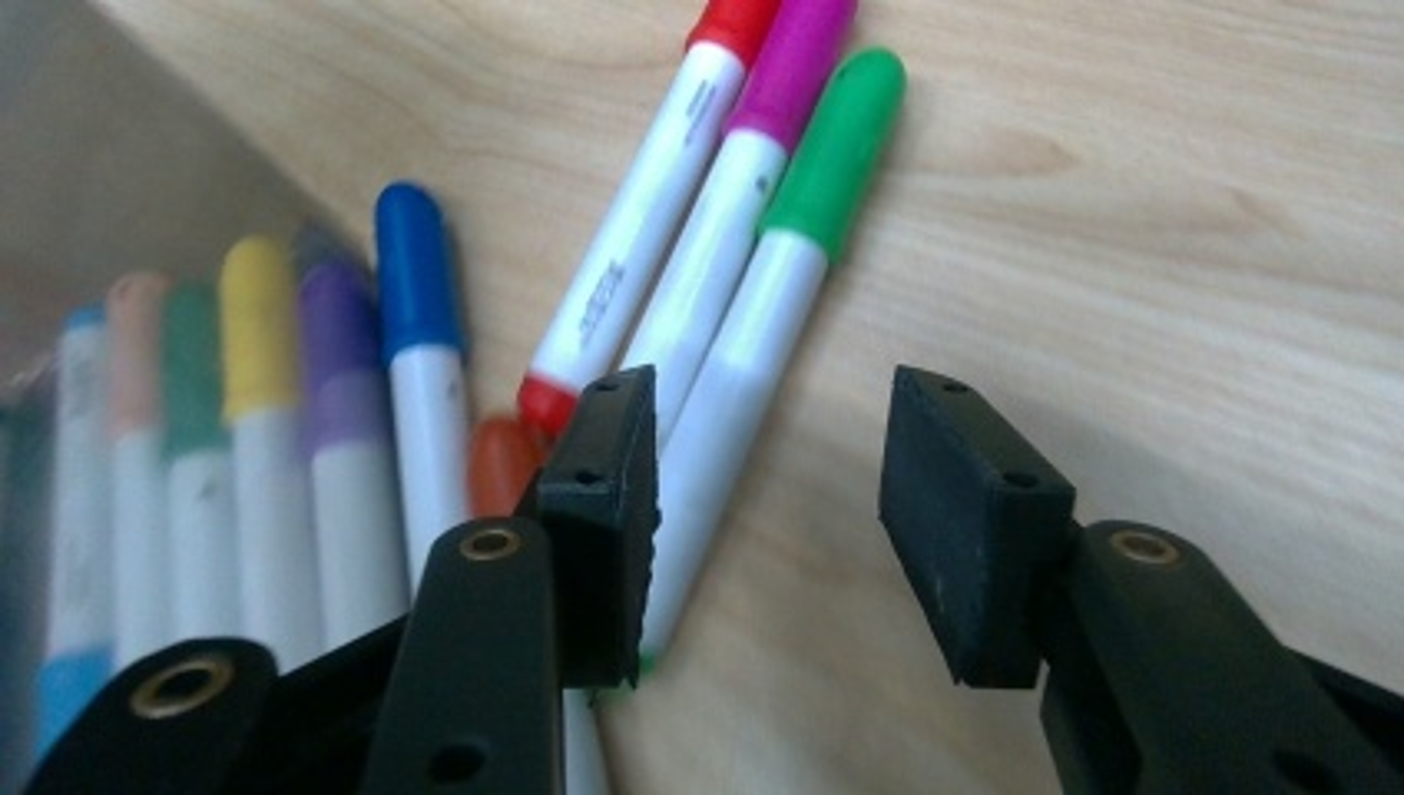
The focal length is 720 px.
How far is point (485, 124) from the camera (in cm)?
18.8
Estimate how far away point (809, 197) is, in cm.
14.0
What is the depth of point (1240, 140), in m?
0.14
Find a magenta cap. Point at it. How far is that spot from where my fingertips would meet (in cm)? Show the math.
Where the fingertips would meet: pixel (757, 439), depth ~ 11.2 cm
Magenta cap: pixel (796, 57), depth ~ 15.0 cm
Forward = object depth - fingertip depth = 15.0 - 11.2 = 3.8 cm
Right of the fingertips ~ 1.1 cm
Down from the fingertips ~ -7.8 cm
Straight-line distance = sqrt(forward**2 + right**2 + down**2) = sqrt(3.8**2 + 1.1**2 + (-7.8)**2) = 8.7 cm
